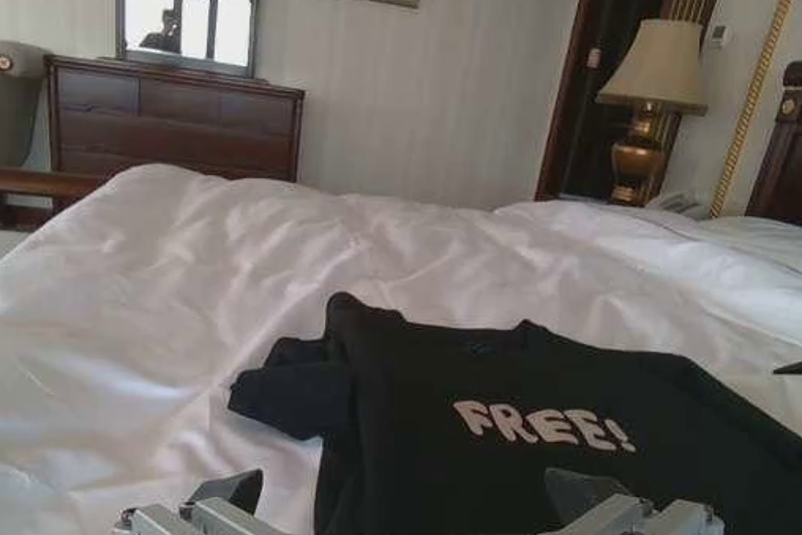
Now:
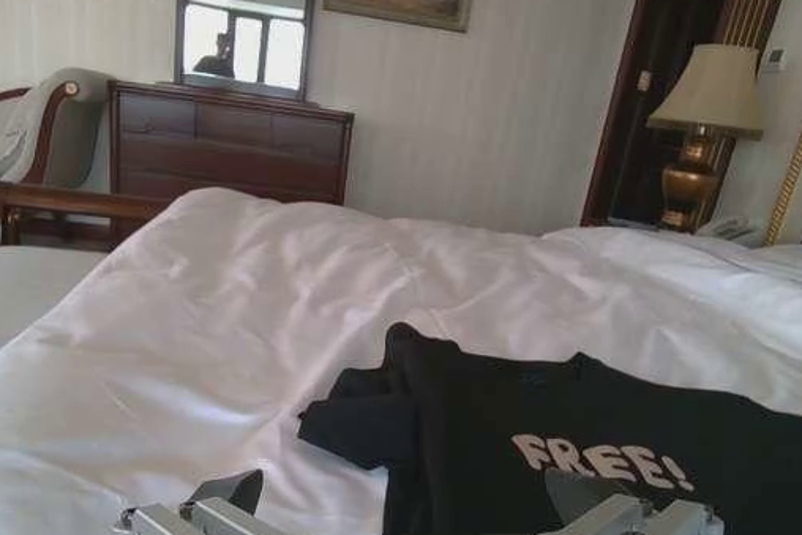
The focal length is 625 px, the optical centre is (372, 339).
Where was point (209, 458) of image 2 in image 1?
[132, 433]
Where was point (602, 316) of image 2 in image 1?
[549, 285]
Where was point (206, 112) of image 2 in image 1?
[150, 89]
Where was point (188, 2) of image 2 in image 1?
out of view
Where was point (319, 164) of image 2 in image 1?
[270, 142]
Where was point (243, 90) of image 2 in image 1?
[190, 67]
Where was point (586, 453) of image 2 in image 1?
[529, 418]
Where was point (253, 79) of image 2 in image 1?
[201, 56]
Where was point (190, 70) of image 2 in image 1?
[134, 46]
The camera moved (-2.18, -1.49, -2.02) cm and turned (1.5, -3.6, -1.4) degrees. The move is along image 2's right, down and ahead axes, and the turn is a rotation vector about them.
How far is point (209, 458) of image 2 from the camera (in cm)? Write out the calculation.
Match in image 1: (132, 433)
Lens distortion: small
Without the rotation = (132, 433) rotated by (-1.5, 3.6, 1.4) degrees = (173, 442)
Disparity in x = 173 - 209 = -36 px
Pixels from centre = 173 - 372 = -199 px
Depth = (focal length × move right - pixels from centre × move ahead) / disparity = (625 × (-2.18) - (-199) × (-2.02)) / (-36) = (-1362.5 - 401.98) / (-36) = -1764.48 / (-36) = 49.0 cm
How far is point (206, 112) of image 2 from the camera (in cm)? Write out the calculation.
Match in image 1: (150, 89)
Lens distortion: small
Without the rotation = (150, 89) rotated by (-1.5, 3.6, 1.4) degrees = (201, 108)
Disparity in x = 201 - 206 = -5 px, too small to triangulate
Depth ≈ 295.1 cm
